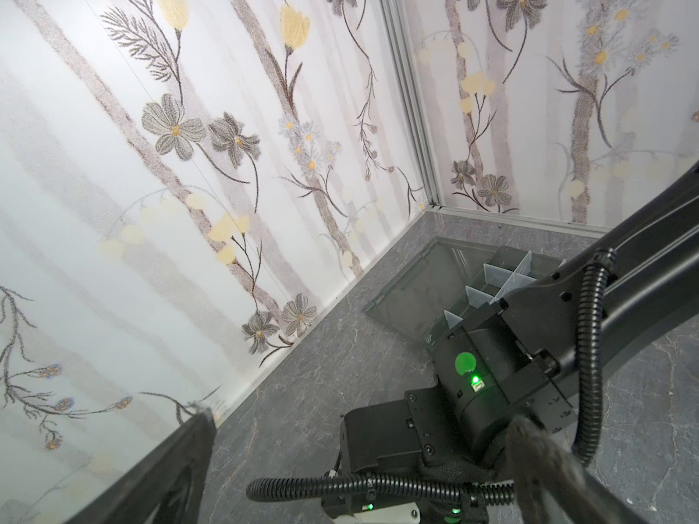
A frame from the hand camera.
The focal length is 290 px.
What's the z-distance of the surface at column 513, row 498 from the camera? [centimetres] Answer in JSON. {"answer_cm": 18.3}
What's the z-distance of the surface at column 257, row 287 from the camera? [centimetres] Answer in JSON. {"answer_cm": 68.4}
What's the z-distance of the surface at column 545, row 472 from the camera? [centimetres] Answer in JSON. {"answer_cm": 7.2}
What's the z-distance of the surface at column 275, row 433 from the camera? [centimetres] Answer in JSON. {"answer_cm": 57.4}
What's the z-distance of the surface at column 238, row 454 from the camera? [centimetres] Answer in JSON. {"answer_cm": 57.3}
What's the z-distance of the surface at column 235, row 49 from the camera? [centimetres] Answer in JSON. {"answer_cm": 54.7}
